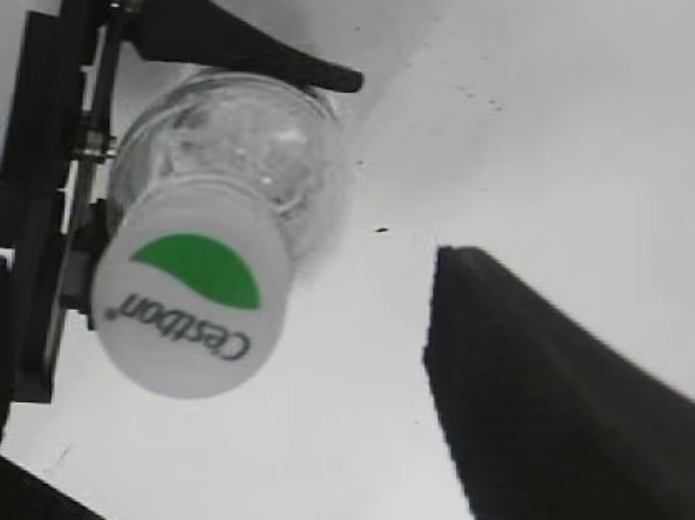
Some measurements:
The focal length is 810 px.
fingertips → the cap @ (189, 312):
0.2 in
